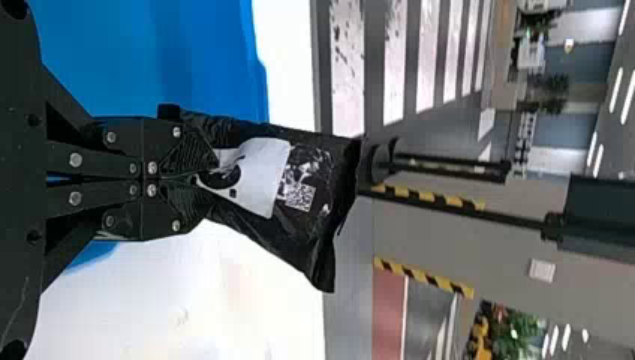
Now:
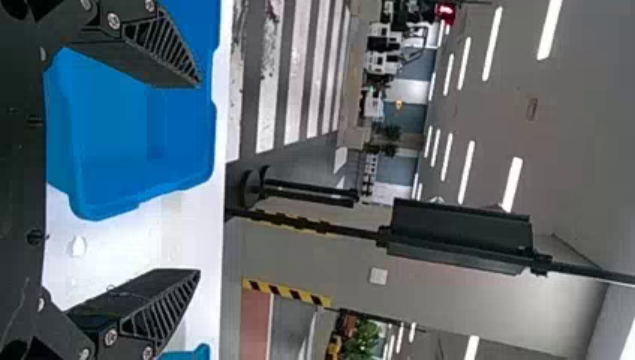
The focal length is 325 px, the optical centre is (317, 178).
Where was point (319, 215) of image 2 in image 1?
[461, 193]
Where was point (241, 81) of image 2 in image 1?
[362, 46]
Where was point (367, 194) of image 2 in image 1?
[521, 161]
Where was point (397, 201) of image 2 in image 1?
[573, 180]
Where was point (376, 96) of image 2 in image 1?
[535, 41]
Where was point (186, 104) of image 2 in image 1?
[223, 70]
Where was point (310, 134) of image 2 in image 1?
[448, 97]
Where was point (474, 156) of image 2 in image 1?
out of view
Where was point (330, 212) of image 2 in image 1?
[474, 189]
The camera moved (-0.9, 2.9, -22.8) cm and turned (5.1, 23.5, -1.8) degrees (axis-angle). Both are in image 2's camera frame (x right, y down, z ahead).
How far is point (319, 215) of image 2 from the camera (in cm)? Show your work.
In image 1: (461, 193)
Lens distortion: small
Without the rotation = (461, 193) rotated by (-5.1, -23.5, 1.8) degrees = (319, 222)
Parallax in y = 222 − 215 = 7 px, too small to triangulate
Depth by eye ≈ 280.2 cm
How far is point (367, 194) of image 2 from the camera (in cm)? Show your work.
In image 1: (521, 161)
Lens distortion: small
Without the rotation = (521, 161) rotated by (-5.1, -23.5, 1.8) degrees = (366, 194)
Parallax in x = 366 − 367 = -1 px, too small to triangulate
Depth by eye ≈ 1271.6 cm
